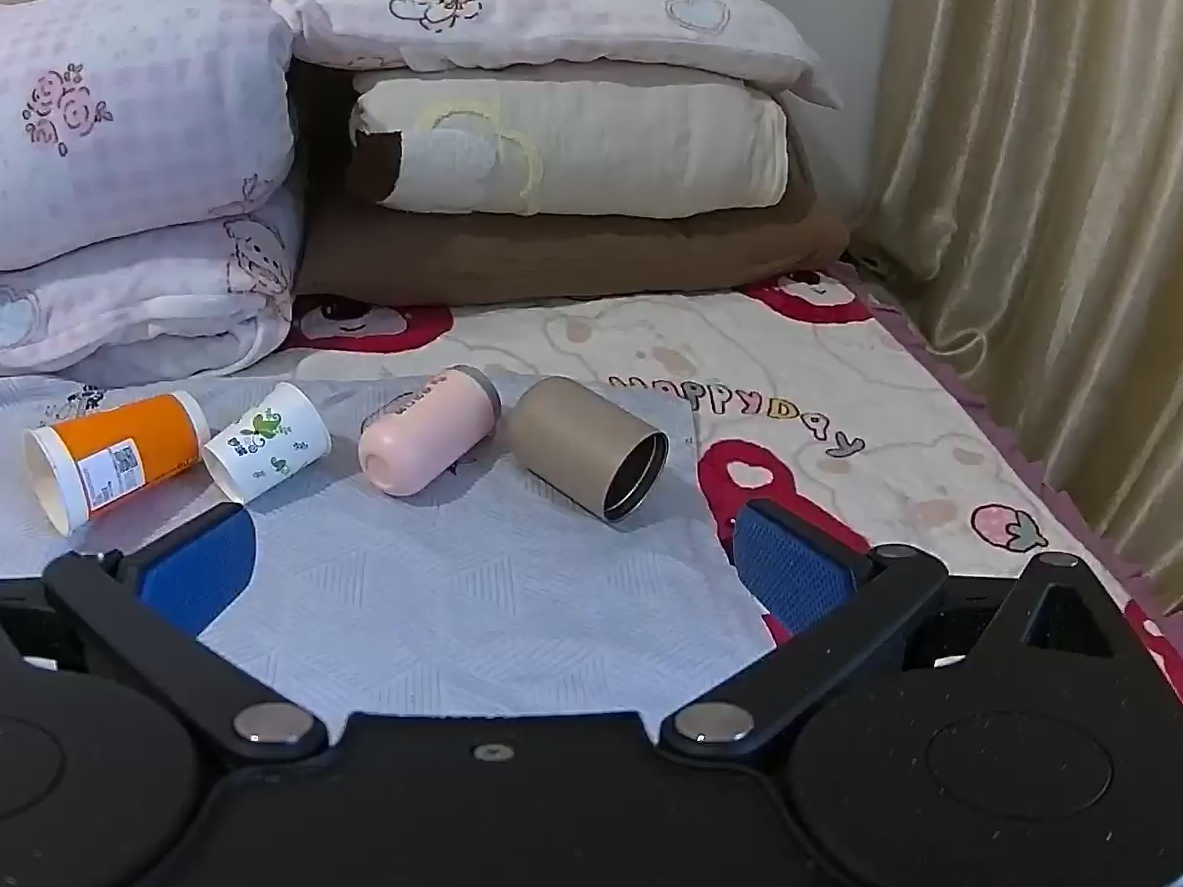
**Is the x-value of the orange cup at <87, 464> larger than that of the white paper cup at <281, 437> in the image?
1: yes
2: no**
2

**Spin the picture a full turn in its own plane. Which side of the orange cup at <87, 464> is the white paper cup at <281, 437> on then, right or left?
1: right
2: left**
1

